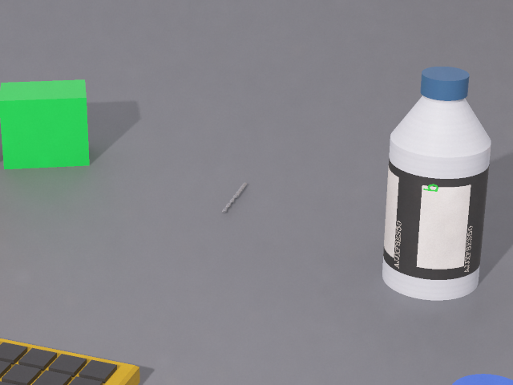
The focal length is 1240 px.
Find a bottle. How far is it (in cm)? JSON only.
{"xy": [436, 192], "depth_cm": 78.4}
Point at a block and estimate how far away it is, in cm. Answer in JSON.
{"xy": [44, 124], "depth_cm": 100.1}
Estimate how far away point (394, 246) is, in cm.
81.6
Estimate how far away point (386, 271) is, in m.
0.831
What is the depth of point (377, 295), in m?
0.819
